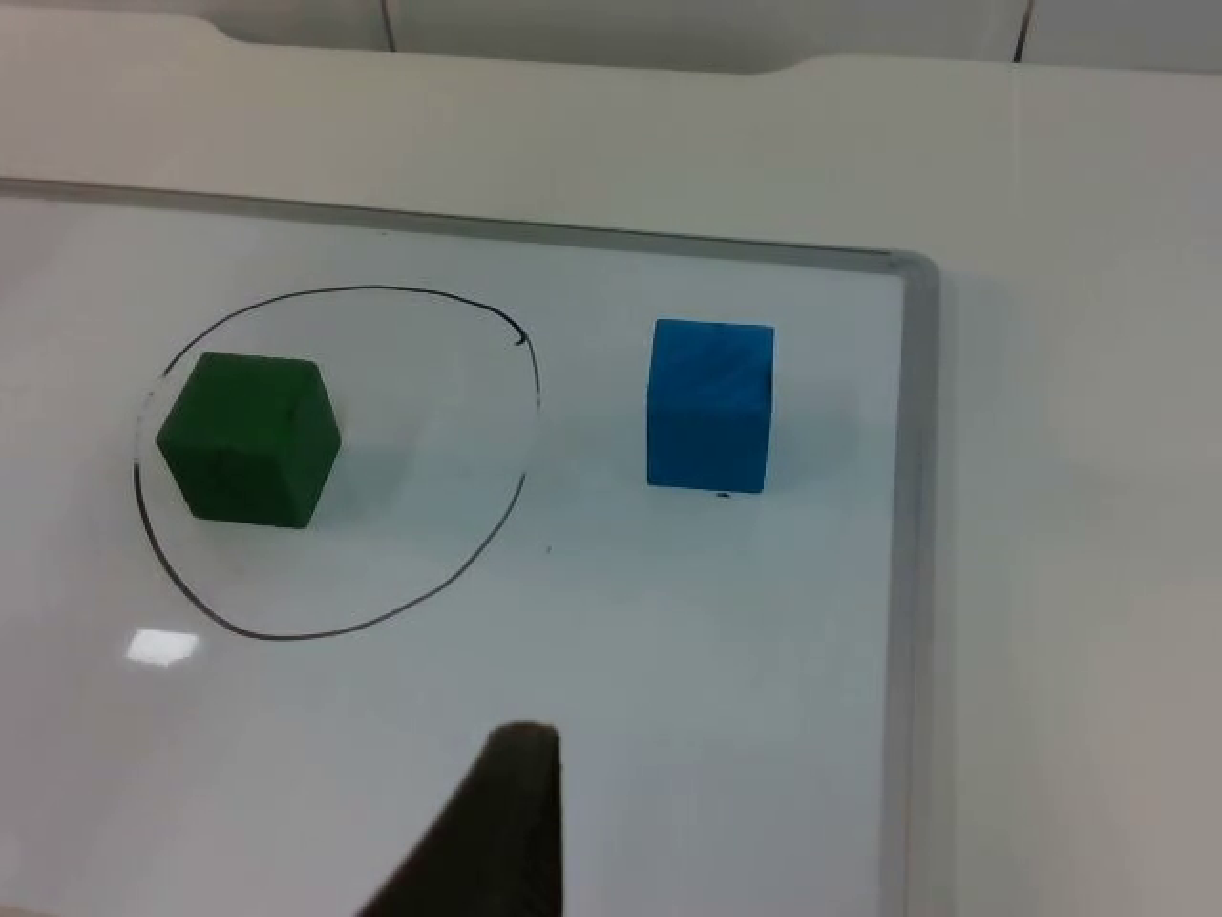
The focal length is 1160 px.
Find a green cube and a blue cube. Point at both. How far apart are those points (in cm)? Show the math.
Green cube: at (249, 438), depth ≈ 44.2 cm
Blue cube: at (709, 404), depth ≈ 44.4 cm
Gap in the image plane ≈ 17.5 cm
Depth gap = 44.4 − 44.2 = 0.2 cm
Total distance = √(gap in the image plane² + depth gap²) = √(17.5² + 0.2²) = 17.5 cm
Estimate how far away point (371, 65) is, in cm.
72.4
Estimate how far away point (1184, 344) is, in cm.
53.2
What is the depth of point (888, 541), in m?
0.461
